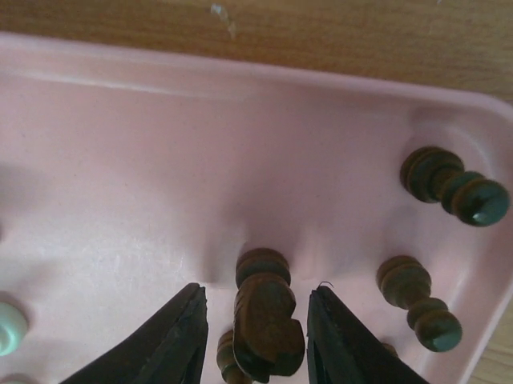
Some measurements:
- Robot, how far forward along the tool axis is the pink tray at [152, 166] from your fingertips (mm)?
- Roughly 11 mm ahead of the tips.
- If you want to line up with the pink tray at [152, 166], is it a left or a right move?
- The pink tray at [152, 166]? left.
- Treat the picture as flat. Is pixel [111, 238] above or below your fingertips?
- In the picture, pixel [111, 238] is above the fingertips.
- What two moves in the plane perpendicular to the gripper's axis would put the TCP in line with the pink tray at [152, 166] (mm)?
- It's 31 mm to the left and 40 mm up in the gripper's frame.
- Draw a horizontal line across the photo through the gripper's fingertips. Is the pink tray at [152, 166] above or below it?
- In the photo, the pink tray at [152, 166] is above the gripper's fingertips.
